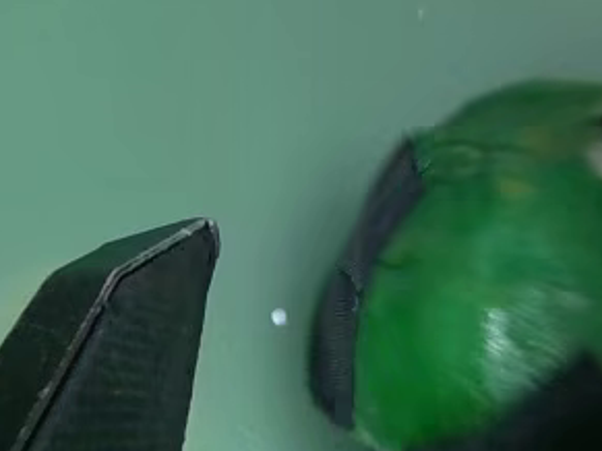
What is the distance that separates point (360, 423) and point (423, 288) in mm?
20

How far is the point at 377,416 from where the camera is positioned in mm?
92

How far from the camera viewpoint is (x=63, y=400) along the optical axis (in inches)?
2.68

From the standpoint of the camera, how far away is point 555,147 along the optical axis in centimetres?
8.4

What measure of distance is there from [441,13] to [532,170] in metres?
0.075

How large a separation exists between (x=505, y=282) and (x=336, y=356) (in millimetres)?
29

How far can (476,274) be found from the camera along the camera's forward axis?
0.082 metres

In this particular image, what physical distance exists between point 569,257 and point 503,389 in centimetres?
1.4

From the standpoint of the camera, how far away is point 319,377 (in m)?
0.115

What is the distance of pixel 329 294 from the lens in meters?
0.106

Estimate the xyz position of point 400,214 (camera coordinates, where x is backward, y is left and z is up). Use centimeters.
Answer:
(-9.2, -1.1, 0.1)

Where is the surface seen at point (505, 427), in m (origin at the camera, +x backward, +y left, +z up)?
(-0.080, -0.020, -0.020)

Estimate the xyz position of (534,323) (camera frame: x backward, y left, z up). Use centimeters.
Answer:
(-7.8, -2.3, -1.0)

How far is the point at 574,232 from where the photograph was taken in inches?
3.11

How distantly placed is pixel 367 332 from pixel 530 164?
1.02 inches

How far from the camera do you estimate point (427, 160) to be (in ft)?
0.304

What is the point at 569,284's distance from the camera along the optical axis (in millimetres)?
78
